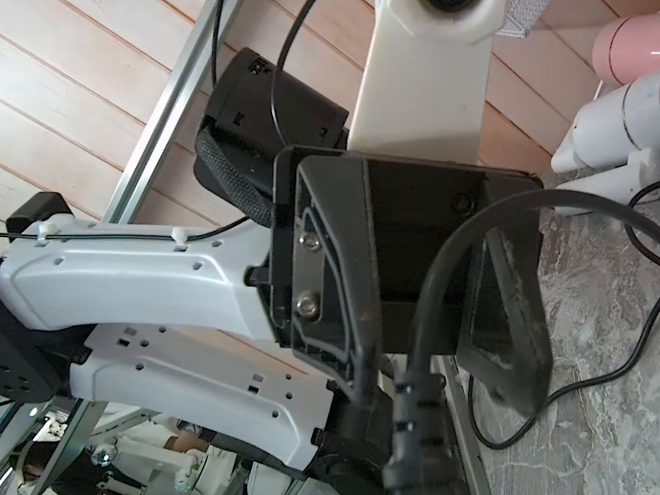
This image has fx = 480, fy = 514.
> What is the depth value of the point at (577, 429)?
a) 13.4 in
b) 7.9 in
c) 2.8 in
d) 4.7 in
a
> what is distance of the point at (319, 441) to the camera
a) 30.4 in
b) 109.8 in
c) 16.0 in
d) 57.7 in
c
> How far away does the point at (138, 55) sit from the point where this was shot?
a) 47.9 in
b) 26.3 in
b
